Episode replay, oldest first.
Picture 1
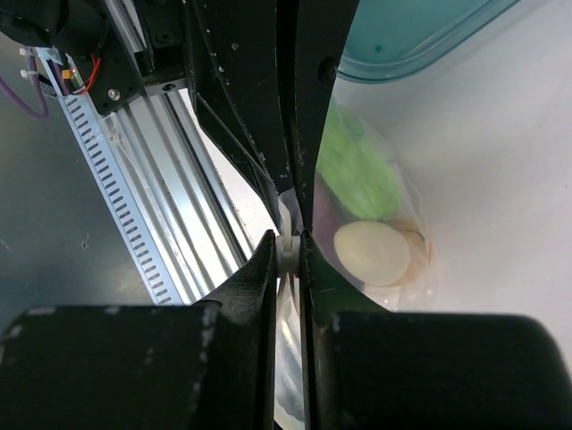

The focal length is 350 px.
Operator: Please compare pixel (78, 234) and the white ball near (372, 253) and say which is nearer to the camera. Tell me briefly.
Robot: The white ball near (372, 253) is nearer the lens.
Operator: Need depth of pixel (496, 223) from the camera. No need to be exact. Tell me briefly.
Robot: Close to 362 mm.
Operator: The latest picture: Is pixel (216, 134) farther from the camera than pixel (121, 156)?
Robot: no
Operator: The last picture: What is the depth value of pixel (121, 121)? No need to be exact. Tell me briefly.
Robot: That's 457 mm.
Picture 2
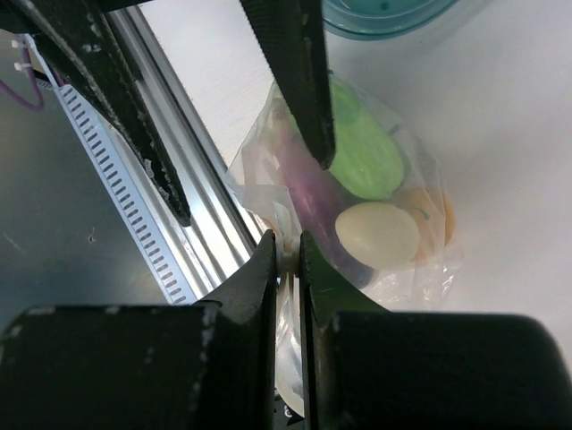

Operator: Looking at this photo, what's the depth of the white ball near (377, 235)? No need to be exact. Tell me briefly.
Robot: Its depth is about 295 mm.
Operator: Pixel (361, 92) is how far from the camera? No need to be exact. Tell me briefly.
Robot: Approximately 356 mm.
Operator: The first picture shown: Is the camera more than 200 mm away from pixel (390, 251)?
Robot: yes
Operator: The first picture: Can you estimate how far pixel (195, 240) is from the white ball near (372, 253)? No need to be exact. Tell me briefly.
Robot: Around 251 mm, point to point.
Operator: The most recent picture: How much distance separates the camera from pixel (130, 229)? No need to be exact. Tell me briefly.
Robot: It's 452 mm away.
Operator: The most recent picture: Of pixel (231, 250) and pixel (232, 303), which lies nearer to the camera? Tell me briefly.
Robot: It looks like pixel (232, 303) is nearer.
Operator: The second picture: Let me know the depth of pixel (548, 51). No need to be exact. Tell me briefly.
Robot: Close to 311 mm.
